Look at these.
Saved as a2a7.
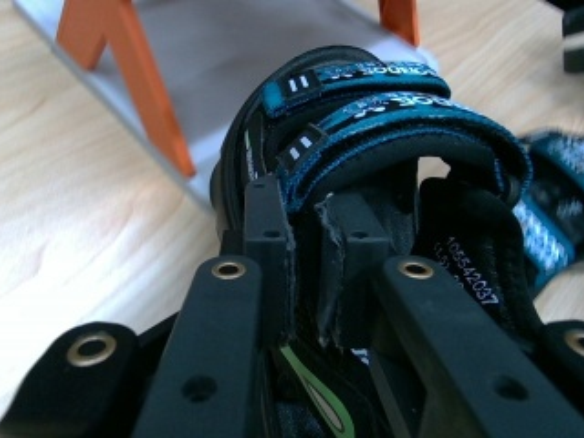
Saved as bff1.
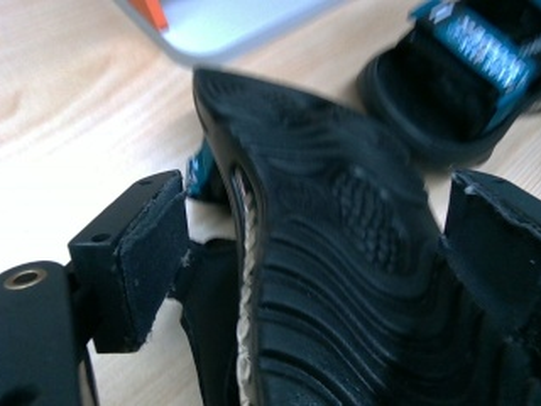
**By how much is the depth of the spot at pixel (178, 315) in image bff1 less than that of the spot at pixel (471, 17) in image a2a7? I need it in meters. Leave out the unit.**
0.283

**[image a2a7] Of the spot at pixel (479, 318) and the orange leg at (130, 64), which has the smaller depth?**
spot at pixel (479, 318)

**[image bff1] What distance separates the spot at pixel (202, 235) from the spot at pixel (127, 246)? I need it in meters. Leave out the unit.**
0.095

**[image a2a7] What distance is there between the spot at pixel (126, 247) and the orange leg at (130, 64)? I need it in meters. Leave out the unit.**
0.093

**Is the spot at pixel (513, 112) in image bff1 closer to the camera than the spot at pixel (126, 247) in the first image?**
Yes

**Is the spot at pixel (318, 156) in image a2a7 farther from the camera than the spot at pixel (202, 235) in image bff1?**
No

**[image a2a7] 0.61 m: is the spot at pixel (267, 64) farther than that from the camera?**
No

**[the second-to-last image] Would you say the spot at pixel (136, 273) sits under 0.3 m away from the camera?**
Yes

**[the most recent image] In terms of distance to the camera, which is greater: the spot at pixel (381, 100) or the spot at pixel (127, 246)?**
spot at pixel (381, 100)

